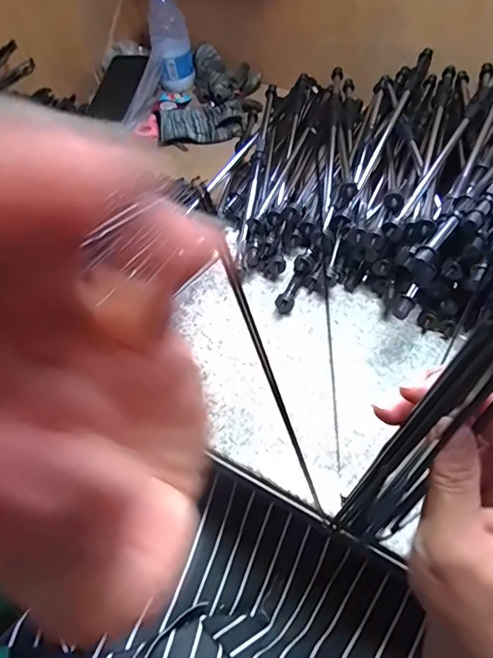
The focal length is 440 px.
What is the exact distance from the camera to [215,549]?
492 mm

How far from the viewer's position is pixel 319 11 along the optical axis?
0.634 m

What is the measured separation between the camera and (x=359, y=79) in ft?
2.184

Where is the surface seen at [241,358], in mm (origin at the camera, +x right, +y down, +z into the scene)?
(-5, 30, 441)

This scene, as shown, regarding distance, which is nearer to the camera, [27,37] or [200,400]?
[200,400]

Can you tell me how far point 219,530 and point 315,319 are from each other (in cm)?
26.1

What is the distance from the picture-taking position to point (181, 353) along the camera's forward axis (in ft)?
0.400

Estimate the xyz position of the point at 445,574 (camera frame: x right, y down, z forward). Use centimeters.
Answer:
(7.9, 9.7, 17.6)

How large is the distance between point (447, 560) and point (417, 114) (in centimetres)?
57.9

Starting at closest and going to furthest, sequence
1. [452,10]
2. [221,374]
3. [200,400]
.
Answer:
[200,400] < [221,374] < [452,10]

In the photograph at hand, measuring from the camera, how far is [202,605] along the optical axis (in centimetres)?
46.0

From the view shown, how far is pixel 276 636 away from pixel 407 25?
0.762 meters

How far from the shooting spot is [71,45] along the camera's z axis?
2.251 feet

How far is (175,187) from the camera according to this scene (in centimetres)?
56.3

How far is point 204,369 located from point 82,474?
1.209 feet

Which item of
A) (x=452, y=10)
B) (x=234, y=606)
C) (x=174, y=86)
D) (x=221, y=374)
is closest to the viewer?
(x=221, y=374)

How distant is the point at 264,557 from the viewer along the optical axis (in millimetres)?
508

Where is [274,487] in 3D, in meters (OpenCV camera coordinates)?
(0.024, 0.131, 0.370)

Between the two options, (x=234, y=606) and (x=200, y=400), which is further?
(x=234, y=606)

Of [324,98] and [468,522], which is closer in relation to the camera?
[468,522]

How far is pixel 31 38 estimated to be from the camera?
0.619 meters

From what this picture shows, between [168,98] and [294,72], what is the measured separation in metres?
0.219

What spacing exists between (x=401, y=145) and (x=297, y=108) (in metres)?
0.165
